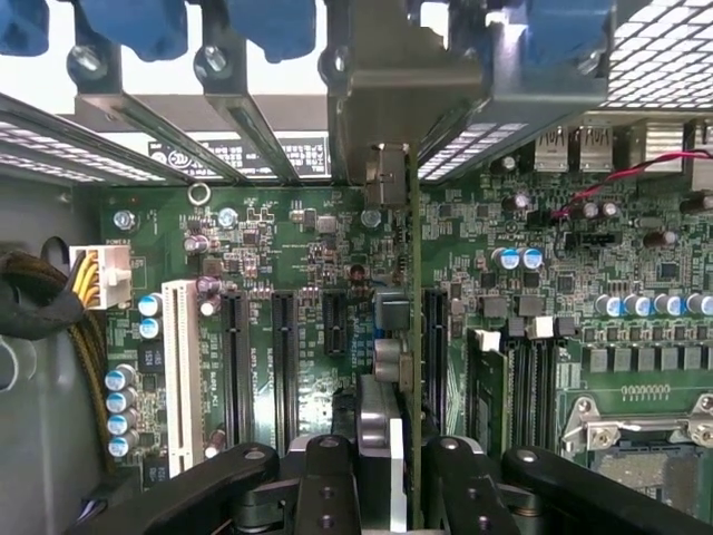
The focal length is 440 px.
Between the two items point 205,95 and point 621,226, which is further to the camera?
point 621,226

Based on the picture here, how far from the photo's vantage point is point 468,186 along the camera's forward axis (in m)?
0.182

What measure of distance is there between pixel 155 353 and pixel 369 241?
3.86 inches

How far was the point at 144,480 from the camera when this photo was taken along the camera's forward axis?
18.0 cm

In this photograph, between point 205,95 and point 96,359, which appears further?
point 96,359

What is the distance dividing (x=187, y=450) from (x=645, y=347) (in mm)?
194

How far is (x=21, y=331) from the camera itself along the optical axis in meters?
0.121

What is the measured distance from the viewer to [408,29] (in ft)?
0.229

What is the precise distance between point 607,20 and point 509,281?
13.2cm

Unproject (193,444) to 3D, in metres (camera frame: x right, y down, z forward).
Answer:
(-0.064, 0.068, 0.173)

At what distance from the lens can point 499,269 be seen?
185mm

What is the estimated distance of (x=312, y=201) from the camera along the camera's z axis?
180mm

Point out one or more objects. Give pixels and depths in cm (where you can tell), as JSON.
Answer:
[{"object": "motherboard", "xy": [300, 244], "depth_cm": 18.1}, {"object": "gpu", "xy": [390, 368]}]

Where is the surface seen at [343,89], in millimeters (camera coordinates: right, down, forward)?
(-2, -32, 76)

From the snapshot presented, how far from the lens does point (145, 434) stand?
0.182 meters

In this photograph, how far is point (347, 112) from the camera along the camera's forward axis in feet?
0.280

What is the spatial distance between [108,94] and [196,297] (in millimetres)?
112
